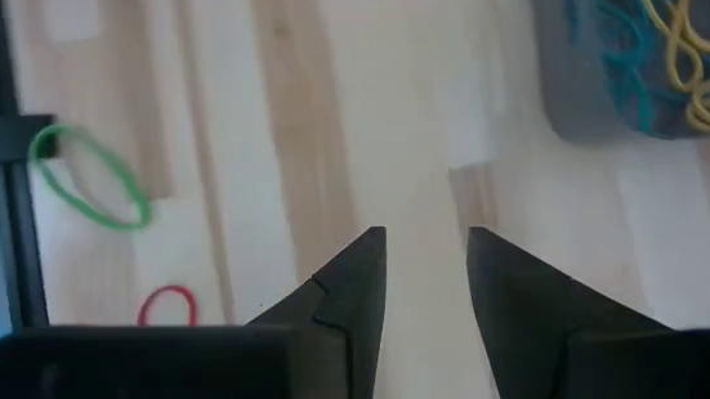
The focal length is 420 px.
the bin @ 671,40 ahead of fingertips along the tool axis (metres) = 0.135
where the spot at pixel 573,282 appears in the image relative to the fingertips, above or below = below
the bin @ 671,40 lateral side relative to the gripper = right
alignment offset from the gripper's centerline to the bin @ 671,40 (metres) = right: 0.140, up: 0.043
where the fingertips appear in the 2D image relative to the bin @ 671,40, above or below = below
